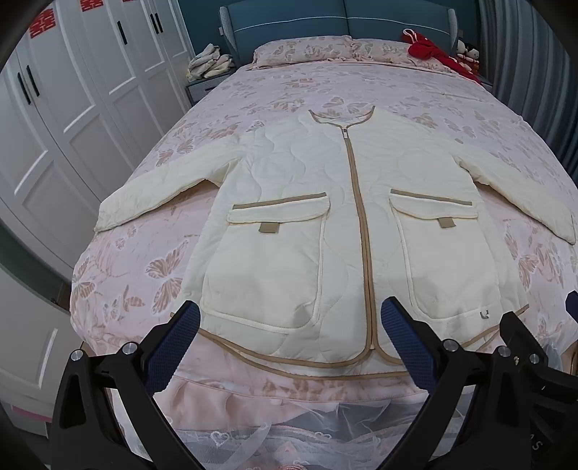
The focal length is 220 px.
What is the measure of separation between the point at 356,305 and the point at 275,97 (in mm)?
772

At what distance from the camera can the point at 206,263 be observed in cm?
29.8

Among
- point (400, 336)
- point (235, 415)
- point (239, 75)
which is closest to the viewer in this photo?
point (400, 336)

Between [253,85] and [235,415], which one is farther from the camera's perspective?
[253,85]

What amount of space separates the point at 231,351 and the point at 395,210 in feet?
0.986

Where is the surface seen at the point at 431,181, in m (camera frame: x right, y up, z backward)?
(0.252, 0.094, -0.327)

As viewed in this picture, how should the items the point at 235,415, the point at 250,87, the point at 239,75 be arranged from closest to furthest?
1. the point at 235,415
2. the point at 250,87
3. the point at 239,75

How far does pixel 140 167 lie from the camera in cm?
57.6

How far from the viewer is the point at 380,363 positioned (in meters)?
0.206

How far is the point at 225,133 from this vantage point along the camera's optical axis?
588 millimetres

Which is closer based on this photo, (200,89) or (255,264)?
(255,264)

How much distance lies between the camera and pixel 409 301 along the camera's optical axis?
0.225 m

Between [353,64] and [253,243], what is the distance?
126.5cm

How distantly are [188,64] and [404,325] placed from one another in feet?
7.447

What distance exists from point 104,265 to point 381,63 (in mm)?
1591

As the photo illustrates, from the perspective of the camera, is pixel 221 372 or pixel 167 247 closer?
pixel 221 372

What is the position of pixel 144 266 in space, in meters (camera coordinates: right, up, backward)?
(-0.260, -0.057, -0.338)

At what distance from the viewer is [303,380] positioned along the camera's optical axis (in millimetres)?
219

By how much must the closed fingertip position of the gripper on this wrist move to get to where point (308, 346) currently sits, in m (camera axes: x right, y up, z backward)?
(0.021, -0.085, -0.088)

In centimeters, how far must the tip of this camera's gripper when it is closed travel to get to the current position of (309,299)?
12.6

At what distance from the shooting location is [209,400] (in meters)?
0.206

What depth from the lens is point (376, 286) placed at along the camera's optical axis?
0.247 meters

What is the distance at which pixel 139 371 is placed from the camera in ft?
0.180

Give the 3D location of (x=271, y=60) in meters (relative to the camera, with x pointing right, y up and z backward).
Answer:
(-0.112, 1.097, -1.083)

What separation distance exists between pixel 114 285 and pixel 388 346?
0.462m

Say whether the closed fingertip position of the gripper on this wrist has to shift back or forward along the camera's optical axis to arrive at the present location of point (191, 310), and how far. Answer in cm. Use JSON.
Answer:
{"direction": "back", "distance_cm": 3.3}

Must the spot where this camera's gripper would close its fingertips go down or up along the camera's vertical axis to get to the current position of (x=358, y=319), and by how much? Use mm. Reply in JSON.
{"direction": "down", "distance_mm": 59}
